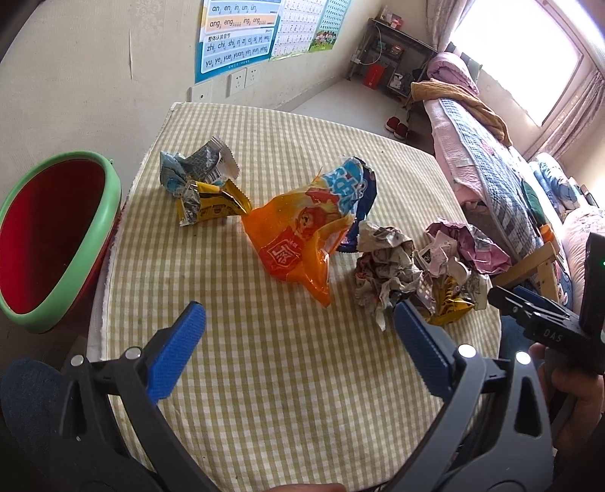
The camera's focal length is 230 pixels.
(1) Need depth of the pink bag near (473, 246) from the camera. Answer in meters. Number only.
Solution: 0.268
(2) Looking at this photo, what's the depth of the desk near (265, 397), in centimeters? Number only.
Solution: 15.9
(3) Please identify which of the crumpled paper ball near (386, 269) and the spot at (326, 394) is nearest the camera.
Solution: spot at (326, 394)
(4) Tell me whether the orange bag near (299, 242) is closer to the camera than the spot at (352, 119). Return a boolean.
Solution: True
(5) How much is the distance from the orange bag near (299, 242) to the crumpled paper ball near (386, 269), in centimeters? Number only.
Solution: 9.0
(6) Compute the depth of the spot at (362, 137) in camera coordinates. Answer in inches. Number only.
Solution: 15.8
